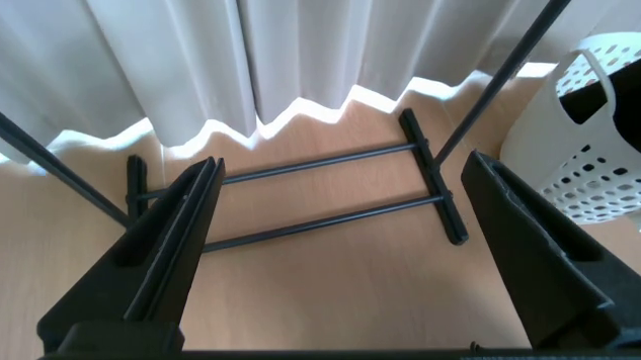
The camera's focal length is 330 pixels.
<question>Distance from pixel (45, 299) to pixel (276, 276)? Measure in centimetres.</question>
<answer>It's about 51.3cm.</answer>
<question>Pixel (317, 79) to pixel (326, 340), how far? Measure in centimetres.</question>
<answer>I get 63.8cm.</answer>
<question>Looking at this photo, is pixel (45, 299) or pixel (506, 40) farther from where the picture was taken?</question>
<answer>Pixel (506, 40), by depth.</answer>
